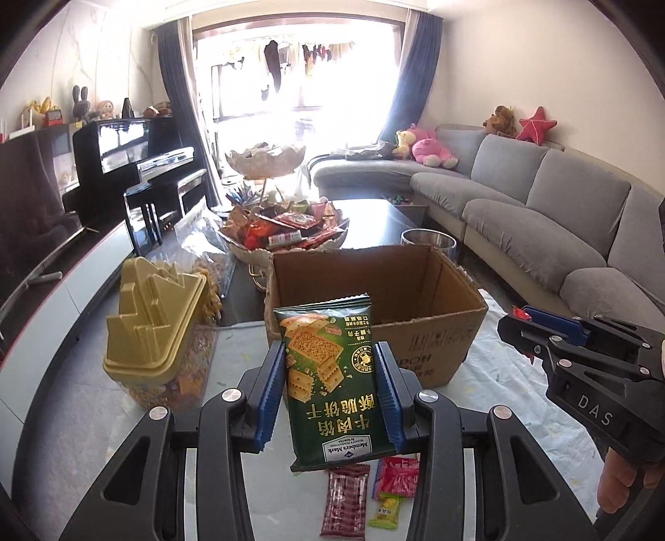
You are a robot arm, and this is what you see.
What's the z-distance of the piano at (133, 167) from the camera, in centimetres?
The distance from the camera to the piano at (133, 167) is 104.7 centimetres.
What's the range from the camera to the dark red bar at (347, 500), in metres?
The dark red bar at (347, 500) appears at a camera distance of 0.197 metres.
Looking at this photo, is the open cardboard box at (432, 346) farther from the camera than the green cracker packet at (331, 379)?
Yes
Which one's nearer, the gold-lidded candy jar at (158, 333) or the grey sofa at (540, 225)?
In this photo, of the gold-lidded candy jar at (158, 333) and the grey sofa at (540, 225), the one closer to the camera is the gold-lidded candy jar.
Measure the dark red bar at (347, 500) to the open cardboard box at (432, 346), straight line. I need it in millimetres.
The distance from the dark red bar at (347, 500) to the open cardboard box at (432, 346) is 192 millimetres.
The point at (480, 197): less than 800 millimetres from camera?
No
